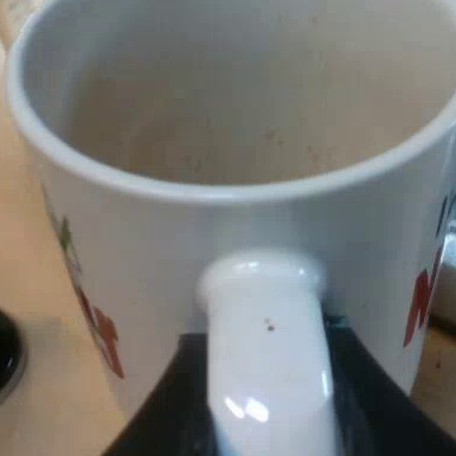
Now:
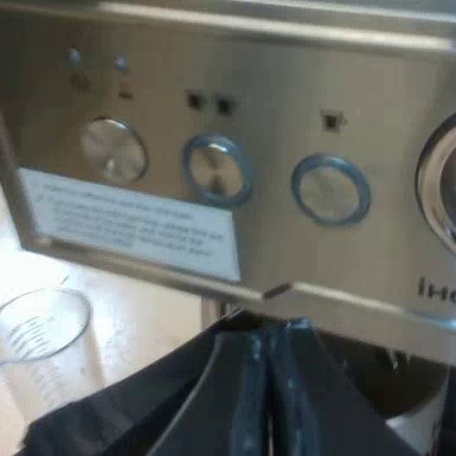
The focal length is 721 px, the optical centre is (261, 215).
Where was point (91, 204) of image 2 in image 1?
out of view
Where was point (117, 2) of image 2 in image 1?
out of view
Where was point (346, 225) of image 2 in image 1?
out of view
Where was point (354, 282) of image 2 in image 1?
out of view
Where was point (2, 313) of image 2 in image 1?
out of view
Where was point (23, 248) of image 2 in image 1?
out of view
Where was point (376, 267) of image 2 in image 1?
out of view
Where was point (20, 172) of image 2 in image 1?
out of view
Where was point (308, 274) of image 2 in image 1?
out of view
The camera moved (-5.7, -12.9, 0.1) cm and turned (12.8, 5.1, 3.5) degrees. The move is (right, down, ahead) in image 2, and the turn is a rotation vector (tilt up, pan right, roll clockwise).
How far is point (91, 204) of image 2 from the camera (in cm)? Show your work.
Match in image 1: out of view, so can't triangulate
Depth ≈ 20.8 cm
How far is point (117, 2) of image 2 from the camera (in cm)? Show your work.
Match in image 1: out of view, so can't triangulate
Depth ≈ 16.5 cm
